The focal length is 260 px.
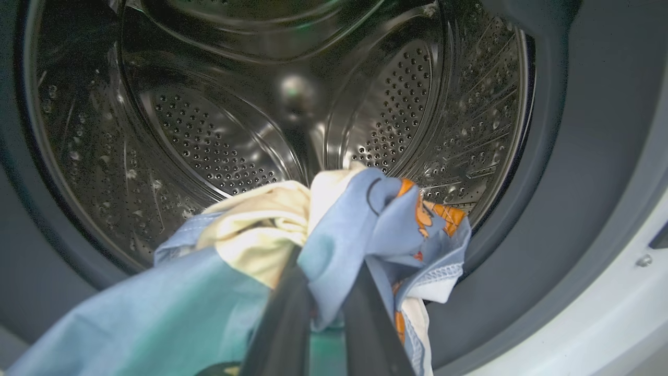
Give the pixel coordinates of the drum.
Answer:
[209,131]

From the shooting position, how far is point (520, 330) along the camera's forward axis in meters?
0.151

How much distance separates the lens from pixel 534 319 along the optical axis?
14.6 cm

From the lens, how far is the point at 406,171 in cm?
47.5

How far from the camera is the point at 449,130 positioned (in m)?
0.406

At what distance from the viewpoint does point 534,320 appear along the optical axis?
146mm
